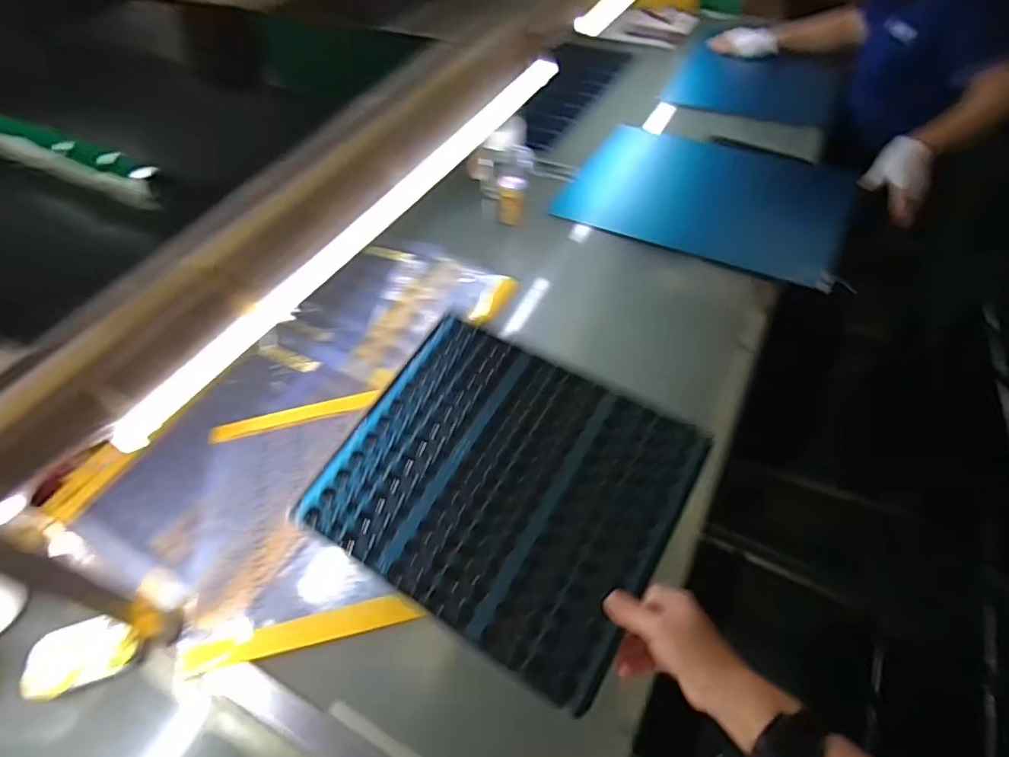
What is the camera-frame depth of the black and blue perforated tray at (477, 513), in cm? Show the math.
Edge pixels: (348, 434), (651, 579)
Real span across the view ≈ 36.4 cm
Span in pixels = √((651 − 348)² + (579 − 434)²) = 336 px
Focal length ≈ 520 px
Depth = focal length × real span ÷ span in pixels = 520 × 36.4 ÷ 336 = 56.3 cm
